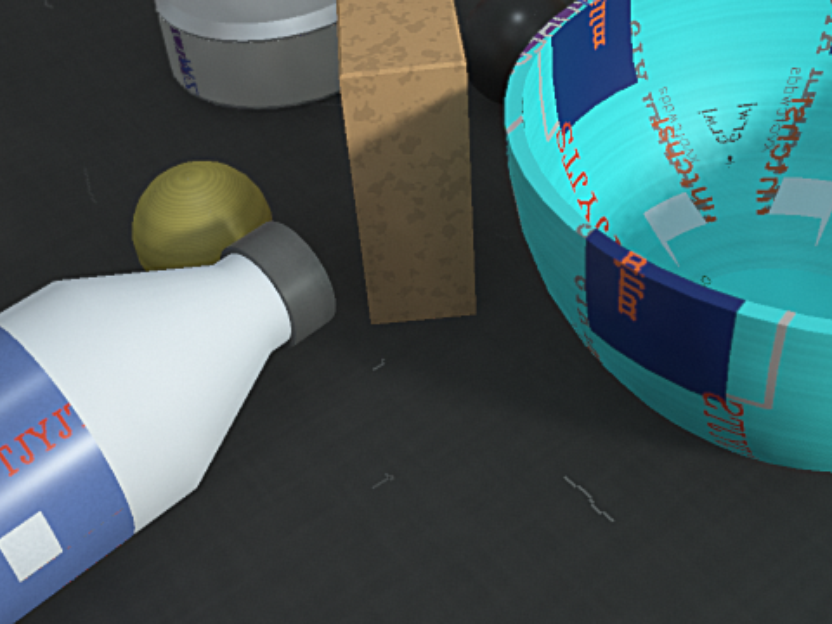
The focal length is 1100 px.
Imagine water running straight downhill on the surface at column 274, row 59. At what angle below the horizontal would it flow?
Approximately 90 degrees.

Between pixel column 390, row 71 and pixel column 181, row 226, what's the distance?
Approximately 7.6 cm.

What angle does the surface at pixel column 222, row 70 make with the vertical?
Approximately 0 degrees.

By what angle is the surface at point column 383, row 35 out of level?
Approximately 0 degrees.

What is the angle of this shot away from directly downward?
Approximately 47 degrees.

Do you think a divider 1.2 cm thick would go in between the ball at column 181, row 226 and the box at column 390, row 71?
Yes.

